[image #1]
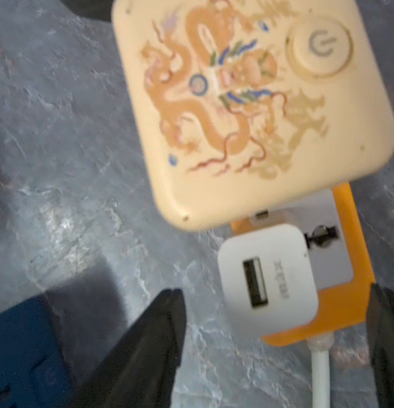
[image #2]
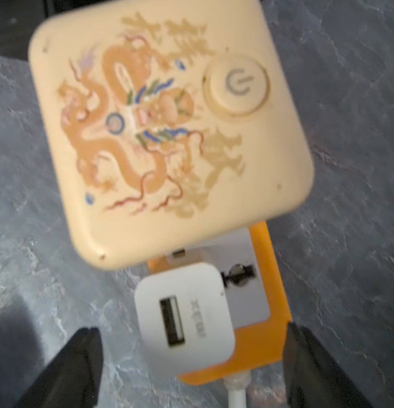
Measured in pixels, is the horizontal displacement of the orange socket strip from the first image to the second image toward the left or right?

left

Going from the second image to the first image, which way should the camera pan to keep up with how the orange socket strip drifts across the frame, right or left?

right

